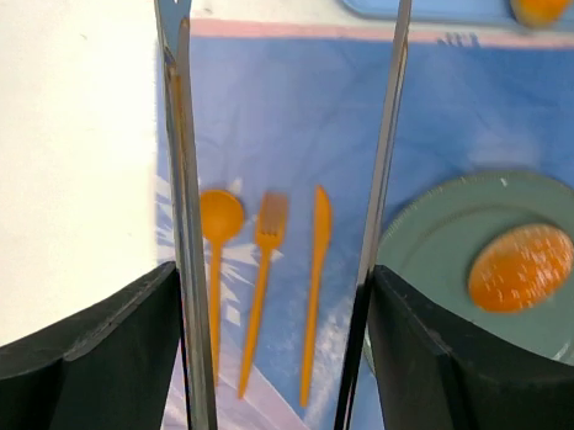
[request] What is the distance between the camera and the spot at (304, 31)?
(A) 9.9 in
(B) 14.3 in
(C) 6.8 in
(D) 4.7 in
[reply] (B)
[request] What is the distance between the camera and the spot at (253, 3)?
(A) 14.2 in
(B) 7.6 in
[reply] (A)
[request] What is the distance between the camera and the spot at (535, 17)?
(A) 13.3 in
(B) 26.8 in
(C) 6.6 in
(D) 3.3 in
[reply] (A)
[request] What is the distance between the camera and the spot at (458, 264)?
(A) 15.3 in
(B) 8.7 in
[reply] (A)
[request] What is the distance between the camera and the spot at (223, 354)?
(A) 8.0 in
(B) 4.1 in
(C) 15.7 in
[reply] (C)
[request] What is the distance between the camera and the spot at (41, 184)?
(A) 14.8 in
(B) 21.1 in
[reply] (A)
